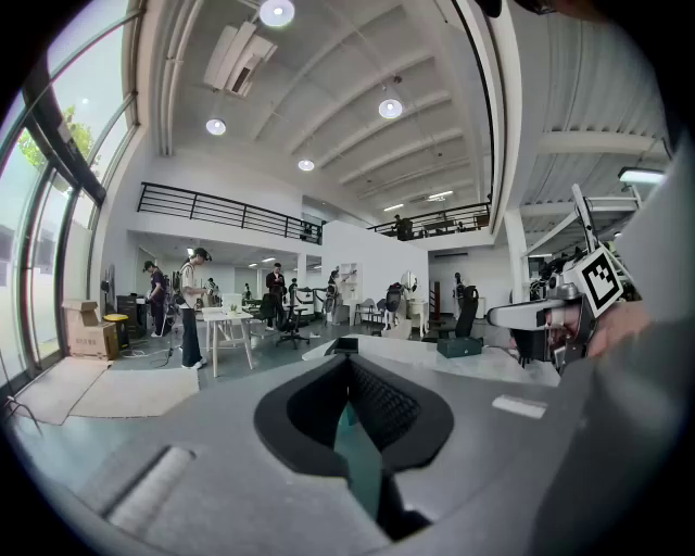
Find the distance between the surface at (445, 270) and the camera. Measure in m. Approx. 5.42 m
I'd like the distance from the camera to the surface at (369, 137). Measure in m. Approx. 4.80 m
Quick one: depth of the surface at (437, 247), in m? Approx. 4.82 m
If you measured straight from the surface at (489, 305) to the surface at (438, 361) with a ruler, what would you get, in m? Approx. 5.71 m
